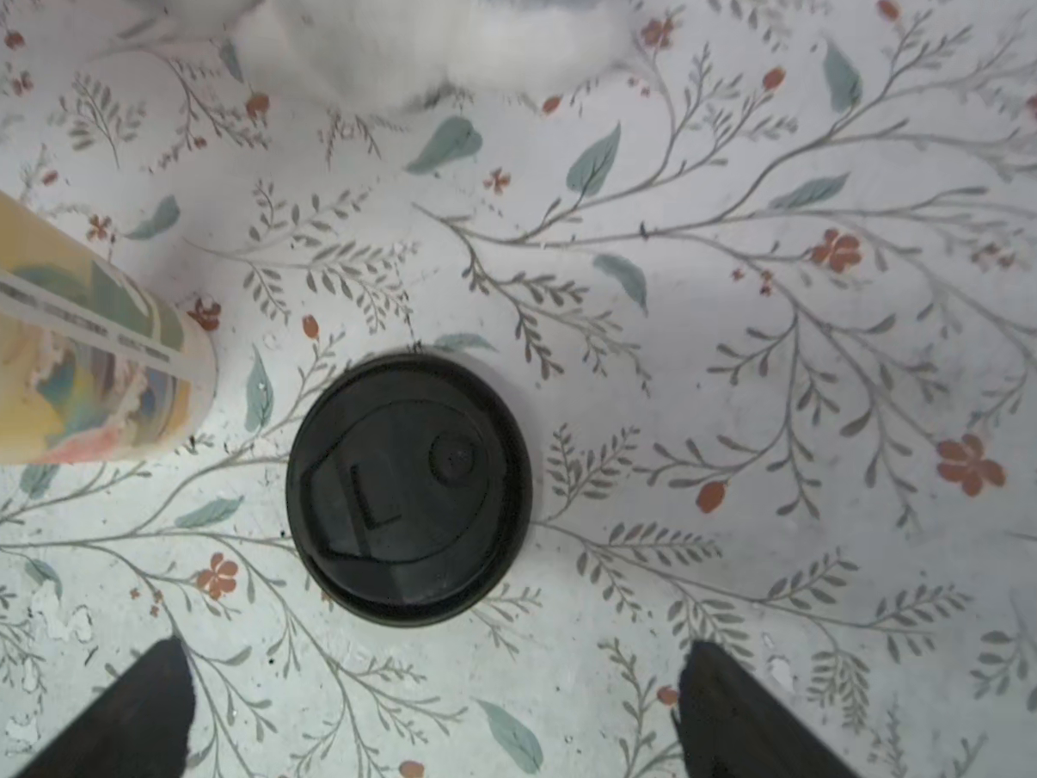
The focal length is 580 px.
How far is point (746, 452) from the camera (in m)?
0.199
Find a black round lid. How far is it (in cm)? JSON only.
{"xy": [411, 490], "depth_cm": 19.6}
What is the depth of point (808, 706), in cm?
18.1
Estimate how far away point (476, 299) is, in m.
0.226
